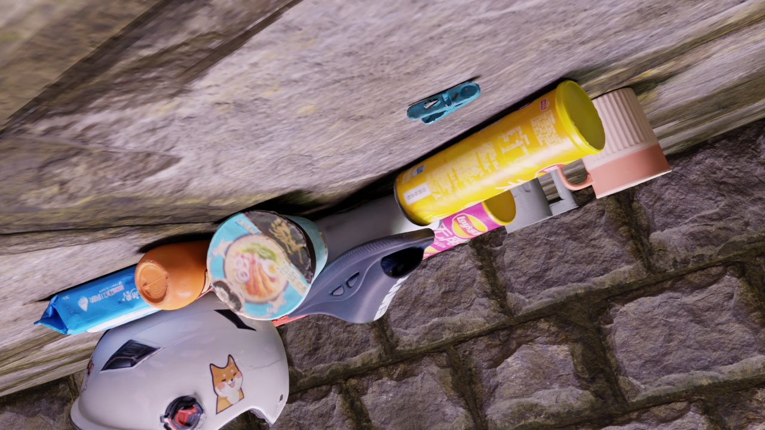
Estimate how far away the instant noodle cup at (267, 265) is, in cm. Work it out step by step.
Opposite edges: (206, 260), (327, 260)
Real span across the line of sight ≈ 13.0 cm
Apparent span = 327 − 206 = 121 px
Focal length ≈ 550 px
Distance from the camera = focal length × real span / apparent span = 550 × 13.0 / 121 = 59.1 cm
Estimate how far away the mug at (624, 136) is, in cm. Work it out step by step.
Opposite edges: (557, 172), (652, 129)
Real span across the line of sight ≈ 12.3 cm
Apparent span = √((652 − 557)² + (172 − 129)²) = 104 px
Distance from the camera = focal length × real span / apparent span = 550 × 12.3 / 104 = 65.0 cm
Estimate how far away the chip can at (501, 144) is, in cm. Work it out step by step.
Opposite edges: (403, 213), (594, 106)
Real span across the line of sight ≈ 22.2 cm
Apparent span = √((594 − 403)² + (213 − 106)²) = 219 px
Distance from the camera = focal length × real span / apparent span = 550 × 22.2 / 219 = 55.8 cm
